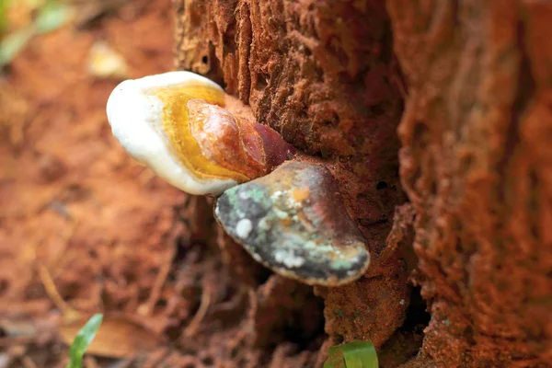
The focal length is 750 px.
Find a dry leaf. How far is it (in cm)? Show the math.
Pixel: (114, 337)
Edges: (58, 330), (163, 342)
Apparent size = sqrt((163 - 58)^2 + (342 - 330)^2) = 106 px
True size: about 6.4 cm
Distance = focal length * true size / apparent size = 750 * 6.4 / 106 = 45.3 cm
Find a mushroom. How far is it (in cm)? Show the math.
Pixel: (191, 132)
Edges: (109, 99), (276, 166)
Apparent size = sqrt((276 - 109)^2 + (166 - 99)^2) = 180 px
True size: about 6.8 cm
Distance = focal length * true size / apparent size = 750 * 6.8 / 180 = 28.3 cm
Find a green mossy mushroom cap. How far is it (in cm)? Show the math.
Pixel: (295, 225)
Edges: (229, 189), (367, 266)
Apparent size = sqrt((367 - 229)^2 + (266 - 189)^2) = 158 px
True size: about 5.6 cm
Distance = focal length * true size / apparent size = 750 * 5.6 / 158 = 26.6 cm
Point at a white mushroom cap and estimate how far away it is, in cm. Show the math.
Pixel: (152, 140)
Edges: (126, 80), (197, 194)
Apparent size = sqrt((197 - 126)^2 + (194 - 80)^2) = 134 px
True size: about 4.9 cm
Distance = focal length * true size / apparent size = 750 * 4.9 / 134 = 27.4 cm
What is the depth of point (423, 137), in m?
0.255
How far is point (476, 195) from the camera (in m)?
0.242
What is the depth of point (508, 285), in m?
0.256
